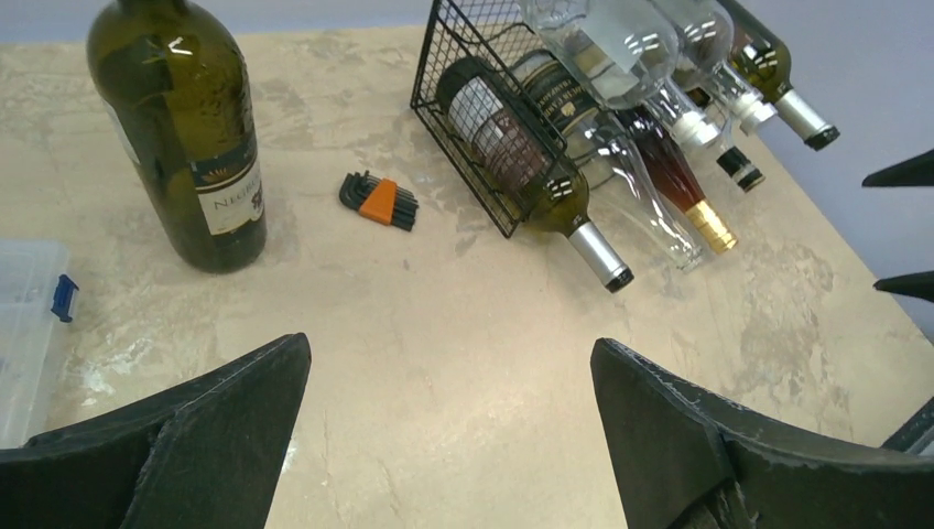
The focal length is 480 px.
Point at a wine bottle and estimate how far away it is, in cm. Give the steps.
Position in the image: (601, 151)
Opposite edges: (533, 51), (665, 253)
Span in pixels = √((665 - 533)² + (253 - 51)²) = 241 px
True span ≈ 27.0 cm
Depth = focal length × true span / span in pixels = 480 × 27.0 / 241 = 53.8 cm
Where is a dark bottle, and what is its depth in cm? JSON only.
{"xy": [666, 164], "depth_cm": 55.9}
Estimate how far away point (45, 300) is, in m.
0.311
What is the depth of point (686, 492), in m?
0.085
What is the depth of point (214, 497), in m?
0.093
